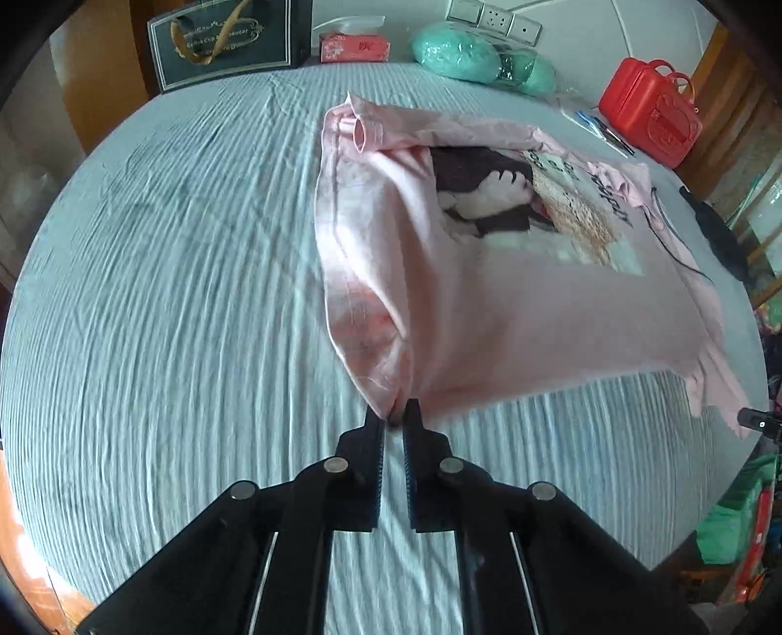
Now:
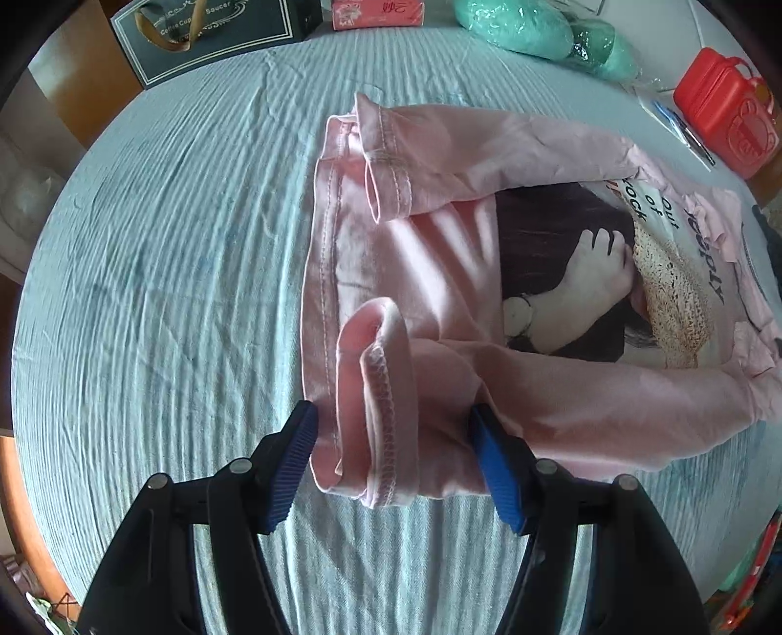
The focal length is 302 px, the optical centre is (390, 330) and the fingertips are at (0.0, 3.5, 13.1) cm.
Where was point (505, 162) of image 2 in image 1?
[437, 130]
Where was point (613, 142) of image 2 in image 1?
[519, 127]
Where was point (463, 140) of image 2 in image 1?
[411, 121]
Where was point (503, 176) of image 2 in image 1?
[435, 135]
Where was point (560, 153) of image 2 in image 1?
[476, 131]
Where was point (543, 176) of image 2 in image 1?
[462, 139]
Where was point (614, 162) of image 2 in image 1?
[519, 138]
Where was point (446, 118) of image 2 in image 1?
[401, 112]
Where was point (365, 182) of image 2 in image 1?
[353, 136]
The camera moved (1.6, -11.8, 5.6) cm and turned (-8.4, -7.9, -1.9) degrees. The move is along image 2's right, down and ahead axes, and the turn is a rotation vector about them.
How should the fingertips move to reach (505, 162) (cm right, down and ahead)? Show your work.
Match in image 1: (437, 130)
Lens distortion: too large to triangulate
Estimated depth ≈ 14.0 cm
Right of the camera ≈ 6.4 cm
Down from the camera ≈ -9.3 cm
From the fingertips = (right, down, depth) − fingertips = (6.4, -9.3, 14.0) − (0.0, 3.5, 13.1) = (6.4, -12.8, 0.9) cm
If I closed now, would that point be between the fingertips? no
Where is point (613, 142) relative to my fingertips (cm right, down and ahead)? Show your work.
Match in image 1: (519, 127)
Lens distortion: too large to triangulate
Estimated depth ≈ 15.6 cm
Right of the camera ≈ 18.0 cm
Down from the camera ≈ -15.2 cm
From the fingertips = (right, down, depth) − fingertips = (18.0, -15.2, 15.6) − (0.0, 3.5, 13.1) = (18.0, -18.7, 2.5) cm
If I closed now, would that point be between the fingertips? no
